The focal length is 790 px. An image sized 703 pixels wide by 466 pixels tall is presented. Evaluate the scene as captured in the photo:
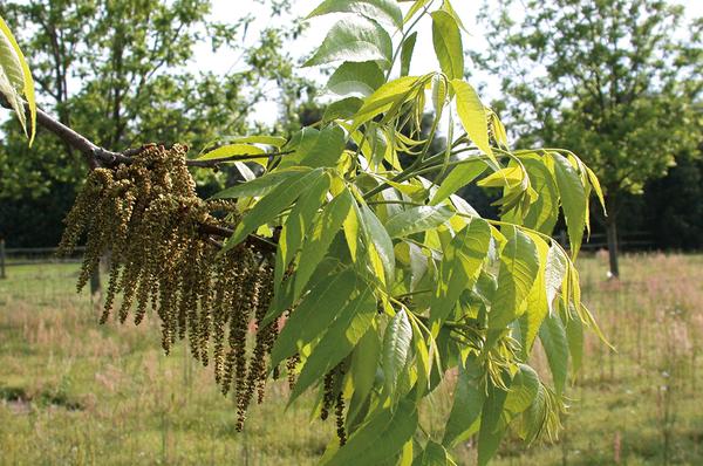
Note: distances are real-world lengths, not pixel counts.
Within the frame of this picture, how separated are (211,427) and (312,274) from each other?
519cm

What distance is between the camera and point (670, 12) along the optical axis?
17719 millimetres

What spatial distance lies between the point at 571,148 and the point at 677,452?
12.4 meters

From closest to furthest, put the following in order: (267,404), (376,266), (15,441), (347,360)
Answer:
1. (376,266)
2. (347,360)
3. (15,441)
4. (267,404)

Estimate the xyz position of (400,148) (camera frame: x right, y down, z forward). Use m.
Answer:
(0.09, -0.16, 1.48)

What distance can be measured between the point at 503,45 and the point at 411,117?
18462 mm

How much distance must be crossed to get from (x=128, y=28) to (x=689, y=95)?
12345mm

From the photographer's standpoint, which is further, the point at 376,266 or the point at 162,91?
the point at 162,91

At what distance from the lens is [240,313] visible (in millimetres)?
1245

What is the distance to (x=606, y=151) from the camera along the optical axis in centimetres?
1675

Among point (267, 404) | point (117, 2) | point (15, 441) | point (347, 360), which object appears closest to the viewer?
point (347, 360)

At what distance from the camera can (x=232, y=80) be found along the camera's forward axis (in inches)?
504

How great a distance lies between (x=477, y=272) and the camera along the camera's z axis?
1.10m

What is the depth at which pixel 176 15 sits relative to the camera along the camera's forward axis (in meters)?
12.6

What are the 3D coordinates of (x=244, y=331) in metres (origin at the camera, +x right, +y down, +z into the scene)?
(-0.17, 0.16, 1.25)

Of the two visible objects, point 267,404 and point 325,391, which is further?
point 267,404

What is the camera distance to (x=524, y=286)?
1103 millimetres

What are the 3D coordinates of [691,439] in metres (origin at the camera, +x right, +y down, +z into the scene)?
(2.44, 1.48, 5.64)

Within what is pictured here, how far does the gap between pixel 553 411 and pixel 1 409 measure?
603cm

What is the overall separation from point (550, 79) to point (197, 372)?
44.3 ft

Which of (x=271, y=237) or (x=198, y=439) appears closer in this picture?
(x=271, y=237)

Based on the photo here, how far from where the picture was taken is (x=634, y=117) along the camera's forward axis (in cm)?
1706

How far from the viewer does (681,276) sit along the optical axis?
47.2 ft
